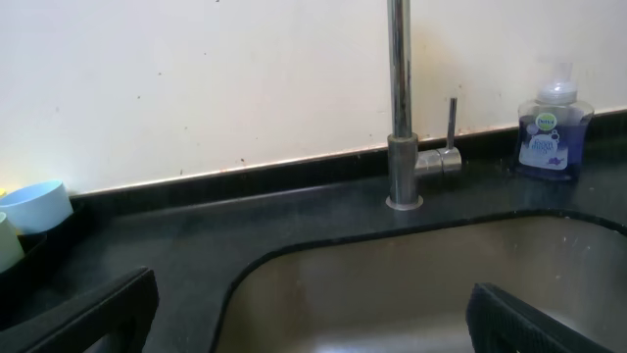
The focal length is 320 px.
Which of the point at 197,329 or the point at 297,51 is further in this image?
the point at 297,51

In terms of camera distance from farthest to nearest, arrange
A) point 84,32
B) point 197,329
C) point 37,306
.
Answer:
point 84,32 → point 37,306 → point 197,329

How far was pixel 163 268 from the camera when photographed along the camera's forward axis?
39.4 centimetres

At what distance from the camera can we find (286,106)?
1.562ft

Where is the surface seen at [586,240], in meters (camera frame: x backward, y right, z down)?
(-0.372, 0.321, 0.071)

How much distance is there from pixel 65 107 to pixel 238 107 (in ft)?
0.818

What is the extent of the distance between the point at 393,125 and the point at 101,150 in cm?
43.3

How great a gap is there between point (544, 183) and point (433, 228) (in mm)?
186

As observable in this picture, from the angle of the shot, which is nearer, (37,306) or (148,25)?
(37,306)

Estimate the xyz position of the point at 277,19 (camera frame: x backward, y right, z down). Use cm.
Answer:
(-43.1, -4.6, -21.6)

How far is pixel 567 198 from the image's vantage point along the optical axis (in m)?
0.404

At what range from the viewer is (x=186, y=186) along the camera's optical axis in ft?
1.659

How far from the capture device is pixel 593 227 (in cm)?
36.7

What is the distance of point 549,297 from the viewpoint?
0.404 m

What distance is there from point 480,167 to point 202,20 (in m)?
0.464

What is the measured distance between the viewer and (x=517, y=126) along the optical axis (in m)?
0.521

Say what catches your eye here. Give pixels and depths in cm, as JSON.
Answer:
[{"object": "blue soap bottle", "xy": [554, 132], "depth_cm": 43.6}, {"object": "faucet", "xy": [397, 109], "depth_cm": 38.4}]

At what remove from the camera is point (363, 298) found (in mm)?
425
